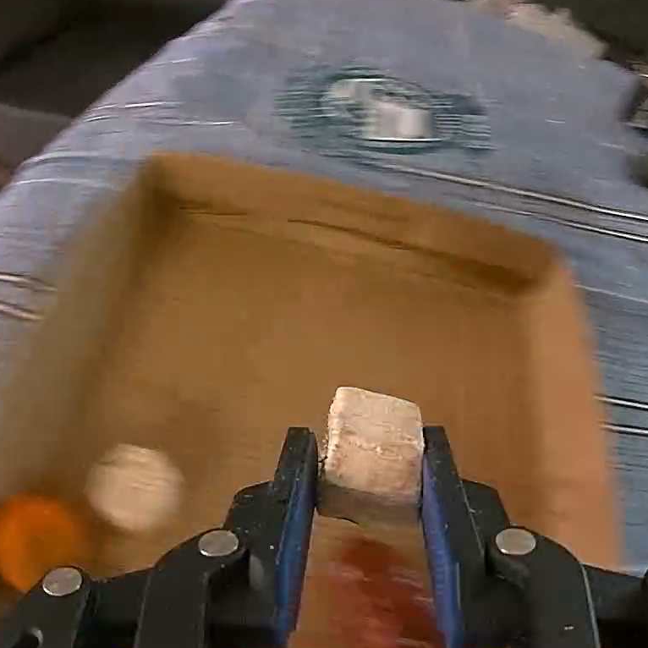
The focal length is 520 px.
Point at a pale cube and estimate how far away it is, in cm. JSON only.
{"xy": [374, 453], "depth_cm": 10.8}
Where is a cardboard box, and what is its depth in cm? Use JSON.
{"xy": [336, 313], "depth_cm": 22.8}
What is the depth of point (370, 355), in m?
0.219
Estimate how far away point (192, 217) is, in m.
0.239
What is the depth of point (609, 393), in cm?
24.4
